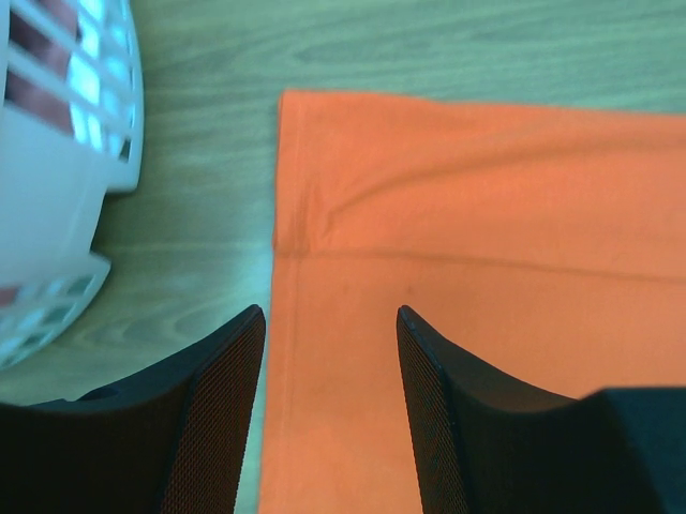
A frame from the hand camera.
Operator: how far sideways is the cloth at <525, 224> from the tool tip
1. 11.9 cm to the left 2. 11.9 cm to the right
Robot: 2.
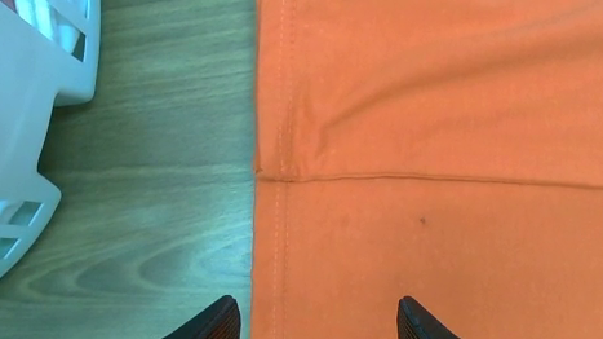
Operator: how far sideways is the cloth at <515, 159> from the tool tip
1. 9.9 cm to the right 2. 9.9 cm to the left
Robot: 1.
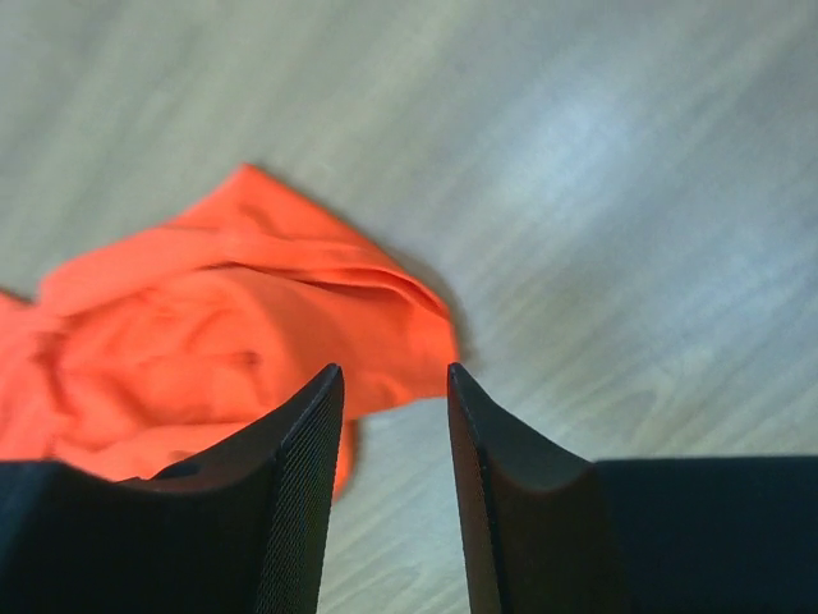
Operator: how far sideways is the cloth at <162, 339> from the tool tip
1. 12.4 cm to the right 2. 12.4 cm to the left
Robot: 2.
